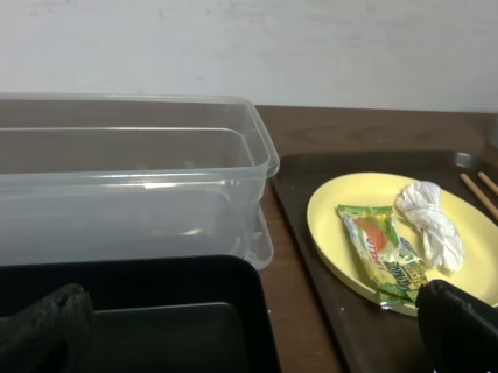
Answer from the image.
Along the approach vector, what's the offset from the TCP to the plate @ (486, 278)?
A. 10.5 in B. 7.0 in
B.
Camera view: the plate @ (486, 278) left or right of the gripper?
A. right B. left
A.
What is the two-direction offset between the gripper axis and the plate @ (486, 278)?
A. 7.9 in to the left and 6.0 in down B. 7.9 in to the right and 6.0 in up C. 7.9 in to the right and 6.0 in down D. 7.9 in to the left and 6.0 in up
C.
